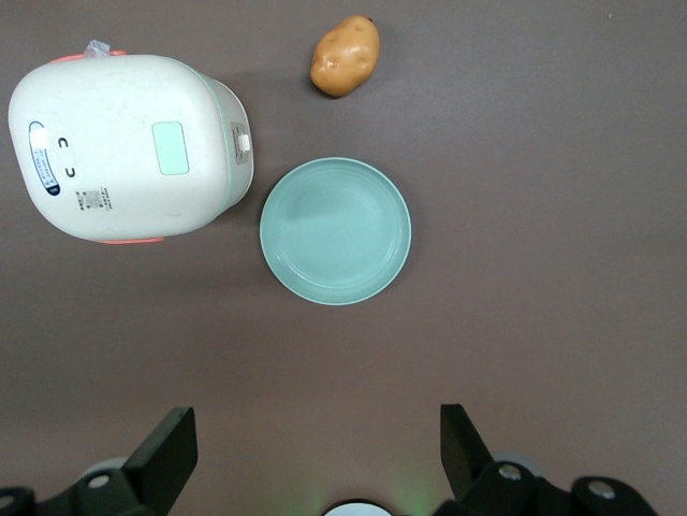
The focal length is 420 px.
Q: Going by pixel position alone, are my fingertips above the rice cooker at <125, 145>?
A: no
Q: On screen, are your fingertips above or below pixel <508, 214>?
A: below
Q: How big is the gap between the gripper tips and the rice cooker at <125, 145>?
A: 31.1 cm
